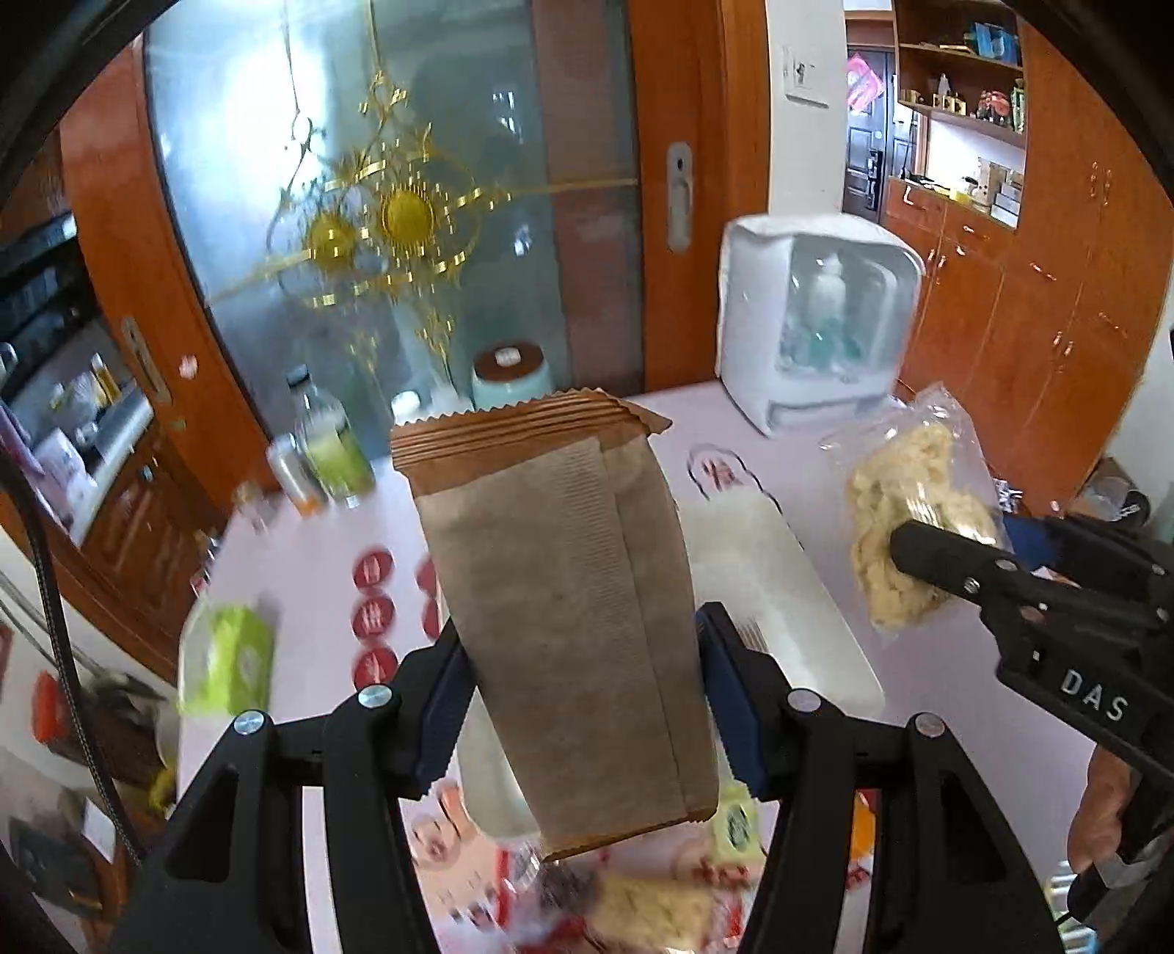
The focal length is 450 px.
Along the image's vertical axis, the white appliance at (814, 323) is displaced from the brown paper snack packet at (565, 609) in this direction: up.
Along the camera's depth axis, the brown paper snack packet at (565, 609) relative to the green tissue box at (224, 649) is closer.
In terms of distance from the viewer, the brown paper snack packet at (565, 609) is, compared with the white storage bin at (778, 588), closer.
